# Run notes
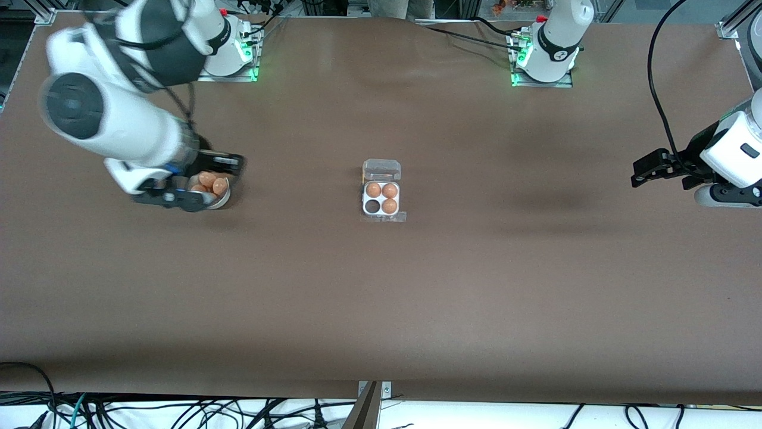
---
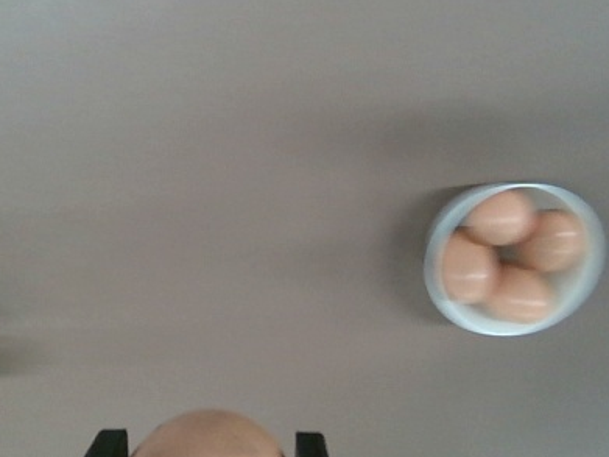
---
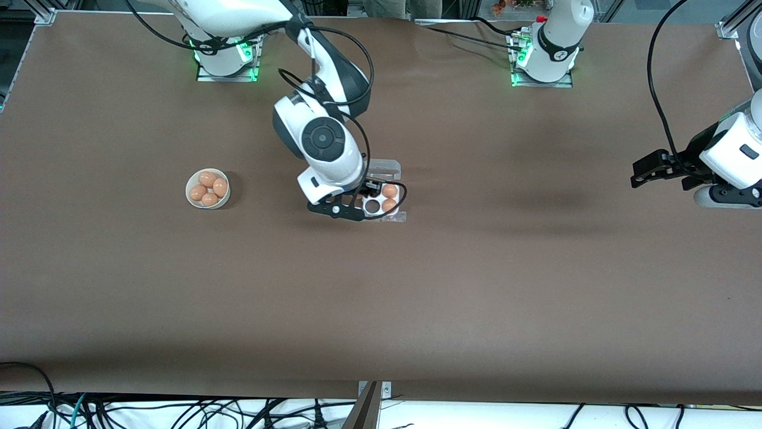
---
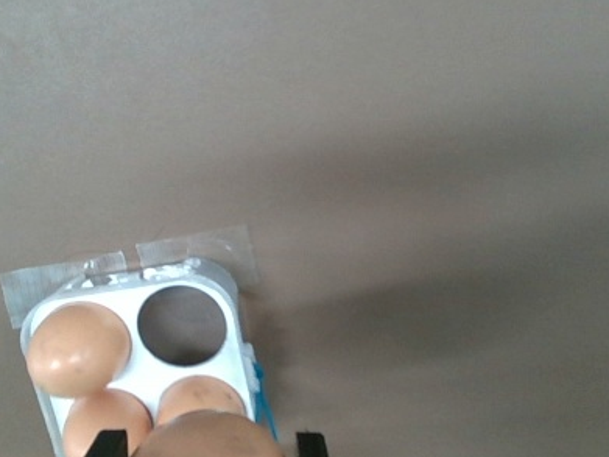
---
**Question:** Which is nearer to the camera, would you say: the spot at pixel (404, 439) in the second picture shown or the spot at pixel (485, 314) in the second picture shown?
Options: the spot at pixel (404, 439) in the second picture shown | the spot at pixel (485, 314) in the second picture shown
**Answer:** the spot at pixel (485, 314) in the second picture shown

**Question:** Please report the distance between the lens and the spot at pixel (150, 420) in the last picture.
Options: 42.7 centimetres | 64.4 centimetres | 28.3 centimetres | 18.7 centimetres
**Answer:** 28.3 centimetres

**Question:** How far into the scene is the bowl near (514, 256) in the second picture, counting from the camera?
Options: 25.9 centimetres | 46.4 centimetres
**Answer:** 46.4 centimetres

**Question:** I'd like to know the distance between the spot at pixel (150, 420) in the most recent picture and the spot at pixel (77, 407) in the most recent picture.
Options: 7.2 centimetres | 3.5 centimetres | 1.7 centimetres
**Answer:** 3.5 centimetres

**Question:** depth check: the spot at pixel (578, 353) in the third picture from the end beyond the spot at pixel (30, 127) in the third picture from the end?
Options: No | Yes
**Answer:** Yes

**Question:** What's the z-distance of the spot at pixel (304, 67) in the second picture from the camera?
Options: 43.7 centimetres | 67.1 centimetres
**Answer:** 43.7 centimetres

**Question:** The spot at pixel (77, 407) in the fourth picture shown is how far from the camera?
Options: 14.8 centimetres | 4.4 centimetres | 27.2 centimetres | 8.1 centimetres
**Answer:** 27.2 centimetres

